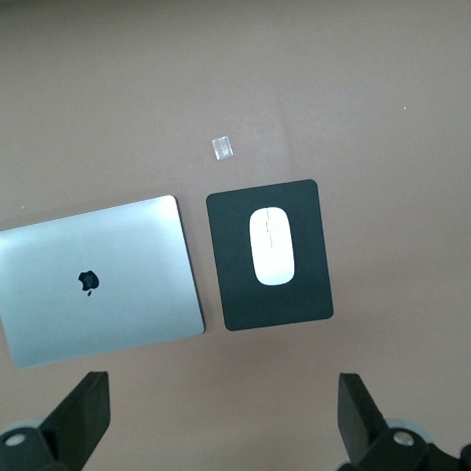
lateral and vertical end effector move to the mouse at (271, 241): right 4.2 cm and up 1.8 cm
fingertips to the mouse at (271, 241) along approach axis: 40.8 cm
